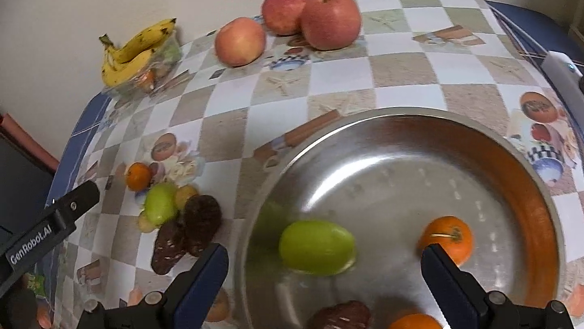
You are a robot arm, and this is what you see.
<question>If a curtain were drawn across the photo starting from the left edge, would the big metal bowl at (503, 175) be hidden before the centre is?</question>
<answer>no</answer>
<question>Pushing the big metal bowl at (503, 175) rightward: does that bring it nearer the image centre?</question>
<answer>no</answer>
